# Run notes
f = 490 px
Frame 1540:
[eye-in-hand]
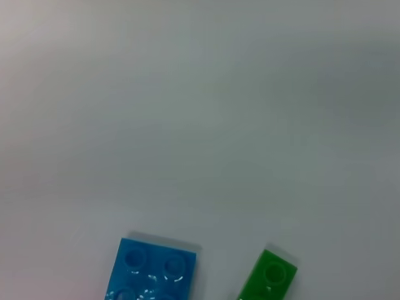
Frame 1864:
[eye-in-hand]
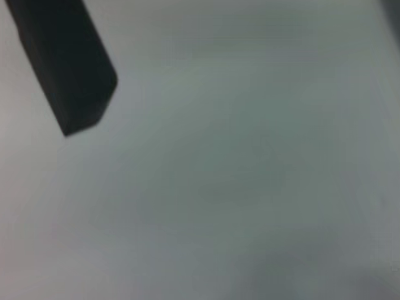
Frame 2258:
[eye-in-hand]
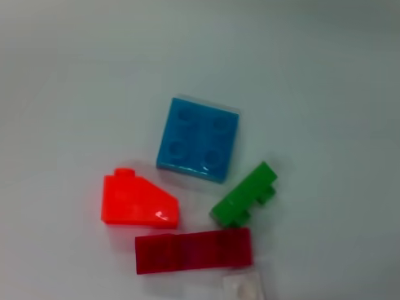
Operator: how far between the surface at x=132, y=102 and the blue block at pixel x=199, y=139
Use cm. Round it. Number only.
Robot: 4
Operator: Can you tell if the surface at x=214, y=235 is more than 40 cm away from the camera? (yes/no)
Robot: no
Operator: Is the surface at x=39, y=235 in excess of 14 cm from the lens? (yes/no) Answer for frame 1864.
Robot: yes
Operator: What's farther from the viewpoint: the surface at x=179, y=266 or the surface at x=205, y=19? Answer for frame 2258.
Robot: surface at x=205, y=19
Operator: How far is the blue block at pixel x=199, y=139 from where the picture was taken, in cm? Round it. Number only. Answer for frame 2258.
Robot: 22
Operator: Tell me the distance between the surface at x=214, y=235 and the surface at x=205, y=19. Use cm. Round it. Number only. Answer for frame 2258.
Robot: 11
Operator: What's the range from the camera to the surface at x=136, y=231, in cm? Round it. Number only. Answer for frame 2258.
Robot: 22
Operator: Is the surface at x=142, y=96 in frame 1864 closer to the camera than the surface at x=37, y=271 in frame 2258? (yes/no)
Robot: no
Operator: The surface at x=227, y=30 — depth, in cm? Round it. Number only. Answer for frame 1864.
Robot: 27
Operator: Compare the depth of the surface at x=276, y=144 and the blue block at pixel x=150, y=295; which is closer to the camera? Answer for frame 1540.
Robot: blue block at pixel x=150, y=295
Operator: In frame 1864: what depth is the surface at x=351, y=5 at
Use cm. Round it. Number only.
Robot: 27
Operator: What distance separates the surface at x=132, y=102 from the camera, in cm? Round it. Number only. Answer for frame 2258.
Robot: 23
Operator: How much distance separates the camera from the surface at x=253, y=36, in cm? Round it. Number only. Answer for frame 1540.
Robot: 25
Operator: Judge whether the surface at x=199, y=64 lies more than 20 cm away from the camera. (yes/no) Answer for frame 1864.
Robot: yes
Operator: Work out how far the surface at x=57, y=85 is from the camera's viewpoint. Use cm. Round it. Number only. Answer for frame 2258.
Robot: 23
